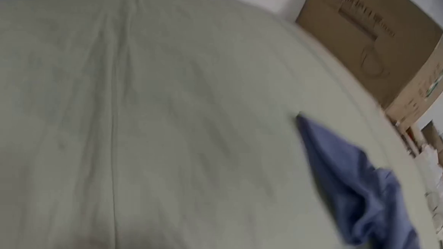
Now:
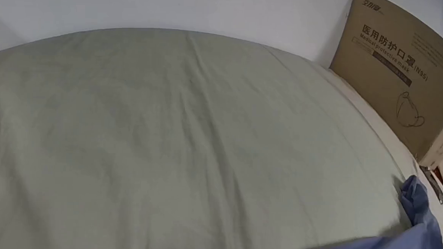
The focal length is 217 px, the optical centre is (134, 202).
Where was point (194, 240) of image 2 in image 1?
[85, 87]
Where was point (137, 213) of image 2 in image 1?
[43, 76]
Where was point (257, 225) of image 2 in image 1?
[149, 81]
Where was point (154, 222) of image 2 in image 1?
[55, 80]
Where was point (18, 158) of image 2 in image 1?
out of view
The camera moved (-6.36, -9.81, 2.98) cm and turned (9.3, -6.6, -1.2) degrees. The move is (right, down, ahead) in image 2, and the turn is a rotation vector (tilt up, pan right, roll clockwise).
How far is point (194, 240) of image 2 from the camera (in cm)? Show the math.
Same point in image 1: (85, 87)
Lens distortion: too large to triangulate
Depth by eye ≈ 15.3 cm
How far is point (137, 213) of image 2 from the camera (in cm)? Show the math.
Same point in image 1: (43, 76)
Lens distortion: too large to triangulate
Depth by eye ≈ 16.5 cm
